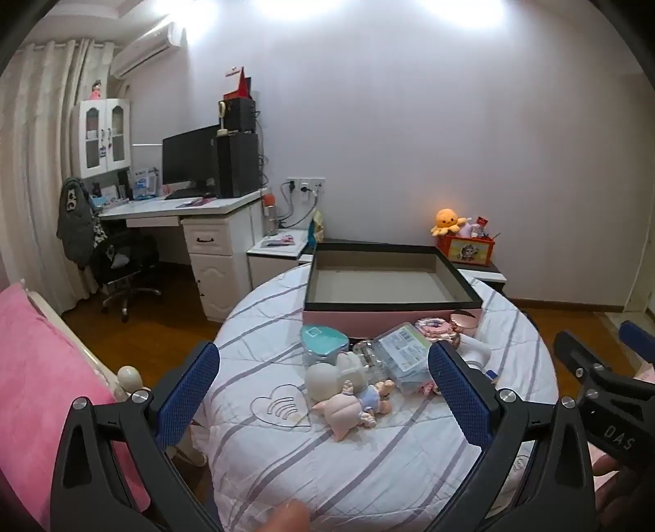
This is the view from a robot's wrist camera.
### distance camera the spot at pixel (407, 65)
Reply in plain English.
Around 104.8 cm.

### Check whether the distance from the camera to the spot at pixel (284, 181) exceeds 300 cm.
no

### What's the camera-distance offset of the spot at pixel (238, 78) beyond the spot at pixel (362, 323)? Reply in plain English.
70.8 cm behind.

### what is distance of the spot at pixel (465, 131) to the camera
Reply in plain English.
The depth is 115.2 cm.

